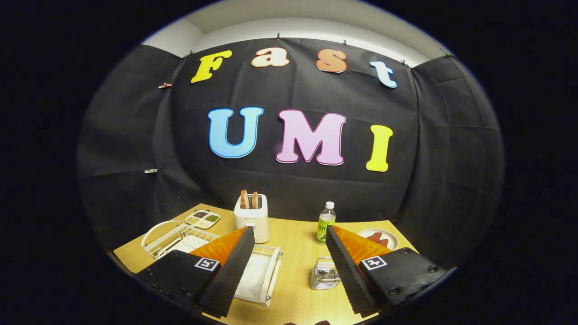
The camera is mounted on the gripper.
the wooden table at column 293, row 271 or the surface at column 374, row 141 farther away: the surface at column 374, row 141
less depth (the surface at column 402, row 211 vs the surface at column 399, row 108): the surface at column 399, row 108
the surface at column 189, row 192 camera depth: 30.7 inches
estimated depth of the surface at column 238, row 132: 27.6 inches
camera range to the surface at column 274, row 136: 27.8 inches
